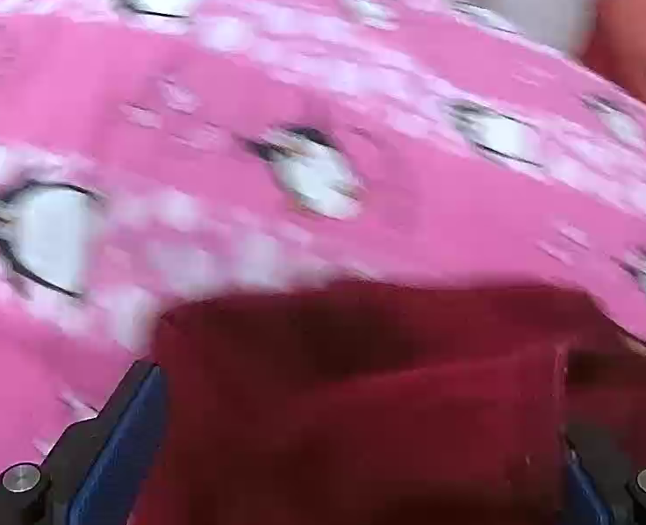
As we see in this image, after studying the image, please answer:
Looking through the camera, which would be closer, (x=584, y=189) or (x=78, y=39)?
(x=78, y=39)

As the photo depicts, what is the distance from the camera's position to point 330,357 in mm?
181

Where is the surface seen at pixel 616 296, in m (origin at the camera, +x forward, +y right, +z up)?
(0.226, 0.136, -0.017)

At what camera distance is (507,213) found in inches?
9.36

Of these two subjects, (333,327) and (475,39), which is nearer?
(333,327)

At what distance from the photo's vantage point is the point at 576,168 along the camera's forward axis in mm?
268

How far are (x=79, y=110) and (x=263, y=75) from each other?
83mm

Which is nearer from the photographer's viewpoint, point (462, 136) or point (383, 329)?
point (383, 329)

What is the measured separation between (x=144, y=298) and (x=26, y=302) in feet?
0.151

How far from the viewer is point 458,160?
249 millimetres

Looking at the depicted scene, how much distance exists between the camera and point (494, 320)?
0.191m

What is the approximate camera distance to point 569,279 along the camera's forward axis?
0.225 meters

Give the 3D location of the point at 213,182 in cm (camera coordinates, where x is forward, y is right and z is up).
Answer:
(20.5, -4.2, 3.1)

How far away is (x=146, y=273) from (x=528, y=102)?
0.780 feet

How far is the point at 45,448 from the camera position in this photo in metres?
0.165

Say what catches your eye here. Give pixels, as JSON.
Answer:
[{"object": "dark red garment", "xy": [370, 456]}]

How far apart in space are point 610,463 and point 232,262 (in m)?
0.150

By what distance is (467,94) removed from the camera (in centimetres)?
28.9
